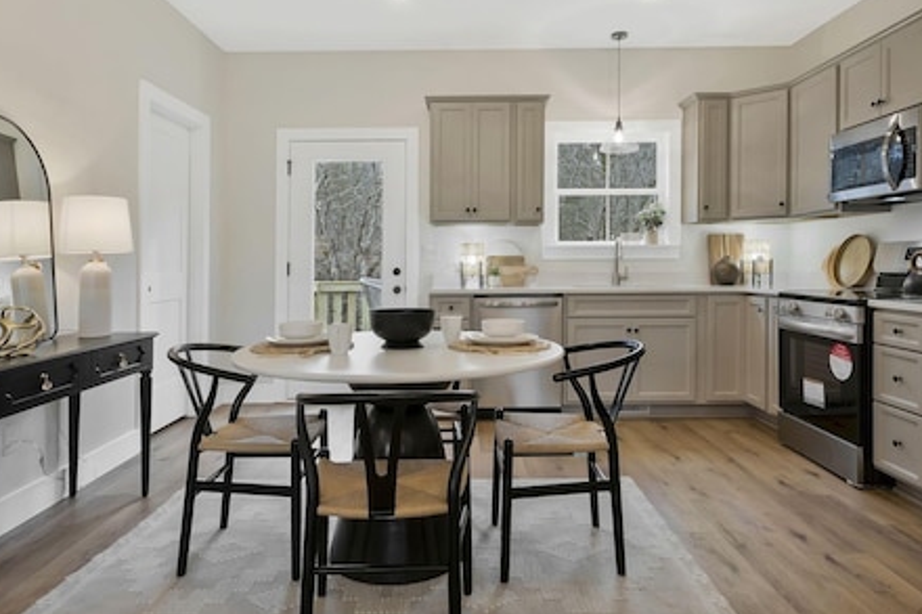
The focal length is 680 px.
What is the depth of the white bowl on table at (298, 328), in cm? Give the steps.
Edge pixels: (278, 331), (323, 329)
Actual size: about 16.5 cm
Apparent size = sqrt((323 - 278)^2 + (331 - 329)^2) = 45 px
Depth = focal length * actual size / apparent size = 680 * 16.5 / 45 = 249.3 cm
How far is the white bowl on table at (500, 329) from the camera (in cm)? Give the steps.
Edge pixels: (480, 328), (525, 328)
Actual size: about 16.3 cm
Apparent size = 525 - 480 = 45 px
Depth = focal length * actual size / apparent size = 680 * 16.3 / 45 = 246.3 cm
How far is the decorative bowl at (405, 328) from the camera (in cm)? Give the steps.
Edge pixels: (370, 327), (433, 326)
Actual size: about 22.2 cm
Apparent size = sqrt((433 - 370)^2 + (327 - 326)^2) = 63 px
Depth = focal length * actual size / apparent size = 680 * 22.2 / 63 = 239.6 cm
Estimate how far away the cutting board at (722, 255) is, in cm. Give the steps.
Edge pixels: (725, 232), (725, 285)
Actual size: about 40.4 cm
Apparent size = 285 - 232 = 53 px
Depth = focal length * actual size / apparent size = 680 * 40.4 / 53 = 518.3 cm
